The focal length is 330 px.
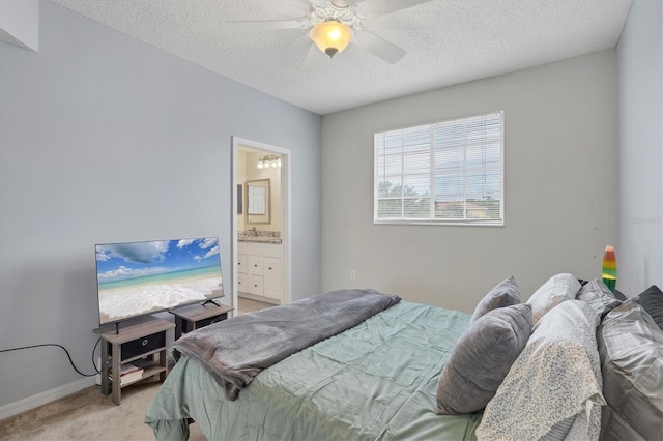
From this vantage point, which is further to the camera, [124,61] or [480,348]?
[124,61]

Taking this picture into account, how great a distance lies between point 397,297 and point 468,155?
1.93 metres

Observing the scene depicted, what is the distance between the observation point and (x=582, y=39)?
270 centimetres

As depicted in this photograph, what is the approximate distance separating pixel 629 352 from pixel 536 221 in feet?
8.28

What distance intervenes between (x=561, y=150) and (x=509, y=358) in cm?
275

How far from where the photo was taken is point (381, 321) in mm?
2178

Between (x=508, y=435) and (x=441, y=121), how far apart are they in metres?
3.36

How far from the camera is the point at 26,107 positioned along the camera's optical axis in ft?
7.27

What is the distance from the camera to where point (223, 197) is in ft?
11.5

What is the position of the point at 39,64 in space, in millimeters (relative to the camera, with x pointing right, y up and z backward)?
(-2032, 1086, -2271)

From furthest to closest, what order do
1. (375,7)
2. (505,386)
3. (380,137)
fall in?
(380,137), (375,7), (505,386)

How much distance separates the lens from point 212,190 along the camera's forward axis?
11.2 ft

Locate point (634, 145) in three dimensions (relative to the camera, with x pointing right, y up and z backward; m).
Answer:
(2.12, 0.53, -2.28)

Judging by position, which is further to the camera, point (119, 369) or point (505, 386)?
point (119, 369)

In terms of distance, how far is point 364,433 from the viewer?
1.12 metres

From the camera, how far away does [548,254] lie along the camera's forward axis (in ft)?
10.3

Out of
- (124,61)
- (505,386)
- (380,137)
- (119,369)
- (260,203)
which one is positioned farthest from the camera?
(260,203)

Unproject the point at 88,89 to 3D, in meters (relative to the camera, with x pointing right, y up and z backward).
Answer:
(-1.87, 1.01, -2.51)

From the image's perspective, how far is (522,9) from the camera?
2.31 meters

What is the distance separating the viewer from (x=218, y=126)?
3426 millimetres

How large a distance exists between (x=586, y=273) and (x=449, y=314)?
1.64 meters

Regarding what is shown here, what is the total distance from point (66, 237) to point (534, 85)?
167 inches

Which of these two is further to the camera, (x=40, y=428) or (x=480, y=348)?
(x=40, y=428)
